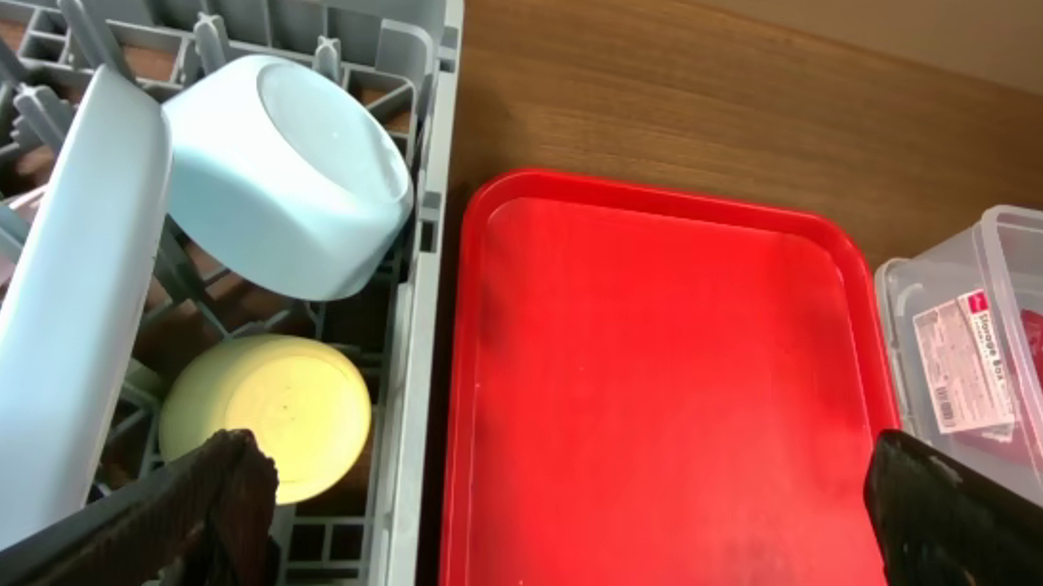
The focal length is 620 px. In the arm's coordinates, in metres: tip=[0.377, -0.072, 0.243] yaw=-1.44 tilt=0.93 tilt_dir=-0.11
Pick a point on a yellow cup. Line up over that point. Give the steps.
Yellow cup: pixel (272, 414)
Spot straight below the gripper: (412, 508)
Error right in the picture ≈ -0.061 m
Error up in the picture ≈ 0.026 m
Picture right, in the arm's axes = (cos(yaw), sin(yaw)) = (cos(-1.44), sin(-1.44)) = (0.130, -0.991)
Picture up, in the arm's axes = (-sin(yaw), cos(yaw)) = (0.991, 0.130)
Move = error right × picture right + error up × picture up = -0.061 × (0.130, -0.991) + 0.026 × (0.991, 0.130) = (0.018, 0.064) m
Goal = tip + move = (0.377, -0.072) + (0.018, 0.064) = (0.395, -0.008) m
Length of the move = √(0.018² + 0.064²) = 0.066 m
Lined up before the move (within 0.02 m)? 0.066 ≥ 0.02, so no
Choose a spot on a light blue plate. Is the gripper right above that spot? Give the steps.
Light blue plate: pixel (54, 318)
Spot straight below the gripper: (412, 508)
Error right in the picture ≈ -0.091 m
Error up in the picture ≈ 0.027 m
Picture right, in the arm's axes = (cos(yaw), sin(yaw)) = (cos(-1.44), sin(-1.44)) = (0.130, -0.991)
Picture up, in the arm's axes = (-sin(yaw), cos(yaw)) = (0.991, 0.130)
Move = error right × picture right + error up × picture up = -0.091 × (0.130, -0.991) + 0.027 × (0.991, 0.130) = (0.015, 0.094) m
Goal = tip + move = (0.377, -0.072) + (0.015, 0.094) = (0.392, 0.022) m
Length of the move = √(0.015² + 0.094²) = 0.095 m
Lined up (within 0.02 m)? 0.095 ≥ 0.02, so no
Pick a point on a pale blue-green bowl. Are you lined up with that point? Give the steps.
Pale blue-green bowl: pixel (286, 175)
Spot straight below the gripper: (412, 508)
Error right in the picture ≈ -0.072 m
Error up in the picture ≈ 0.113 m
Picture right, in the arm's axes = (cos(yaw), sin(yaw)) = (cos(-1.44), sin(-1.44)) = (0.130, -0.991)
Picture up, in the arm's axes = (-sin(yaw), cos(yaw)) = (0.991, 0.130)
Move = error right × picture right + error up × picture up = -0.072 × (0.130, -0.991) + 0.113 × (0.991, 0.130) = (0.103, 0.086) m
Goal = tip + move = (0.377, -0.072) + (0.103, 0.086) = (0.480, 0.014) m
Length of the move = √(0.103² + 0.086²) = 0.134 m
Lined up (within 0.02 m)? 0.134 ≥ 0.02, so no
